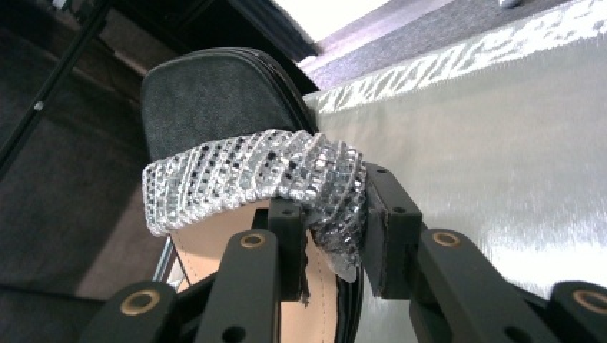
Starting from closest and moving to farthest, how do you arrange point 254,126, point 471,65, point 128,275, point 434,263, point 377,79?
point 434,263
point 254,126
point 471,65
point 377,79
point 128,275

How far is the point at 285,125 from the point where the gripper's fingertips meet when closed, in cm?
3.0

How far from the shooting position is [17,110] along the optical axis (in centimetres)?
101.1

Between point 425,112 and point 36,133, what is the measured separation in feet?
4.186

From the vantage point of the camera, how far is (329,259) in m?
0.093

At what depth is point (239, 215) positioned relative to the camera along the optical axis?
127 mm

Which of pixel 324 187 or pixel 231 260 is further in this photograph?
pixel 324 187

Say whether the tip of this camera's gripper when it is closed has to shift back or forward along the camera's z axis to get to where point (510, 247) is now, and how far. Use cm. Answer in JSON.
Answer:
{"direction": "forward", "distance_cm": 3.6}

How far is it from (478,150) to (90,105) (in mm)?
1339

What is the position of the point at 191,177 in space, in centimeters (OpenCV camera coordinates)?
(-3.8, 0.2, 10.5)

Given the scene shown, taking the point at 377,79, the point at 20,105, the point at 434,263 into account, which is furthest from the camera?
the point at 20,105

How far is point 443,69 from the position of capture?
0.214m

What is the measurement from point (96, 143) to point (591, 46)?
53.27 inches

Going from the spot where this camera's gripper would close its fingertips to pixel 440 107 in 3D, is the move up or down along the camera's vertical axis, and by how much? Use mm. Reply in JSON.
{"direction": "up", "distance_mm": 49}

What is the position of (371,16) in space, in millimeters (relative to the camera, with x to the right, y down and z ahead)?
(385, -871, 1740)

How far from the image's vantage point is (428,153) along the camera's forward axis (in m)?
0.200

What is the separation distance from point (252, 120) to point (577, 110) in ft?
0.521

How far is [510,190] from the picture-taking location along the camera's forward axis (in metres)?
0.159

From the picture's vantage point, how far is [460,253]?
6.5 cm

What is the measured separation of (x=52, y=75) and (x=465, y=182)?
1.335 meters

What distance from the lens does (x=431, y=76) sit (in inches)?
8.62

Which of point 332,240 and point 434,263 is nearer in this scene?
point 434,263

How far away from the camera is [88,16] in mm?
1119

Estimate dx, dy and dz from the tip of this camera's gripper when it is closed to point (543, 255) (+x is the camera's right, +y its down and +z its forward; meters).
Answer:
(0.099, 0.031, 0.026)

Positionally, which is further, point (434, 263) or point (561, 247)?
point (561, 247)

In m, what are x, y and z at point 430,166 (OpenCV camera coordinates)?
(0.080, -0.003, 0.196)

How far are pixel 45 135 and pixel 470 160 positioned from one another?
4.295ft
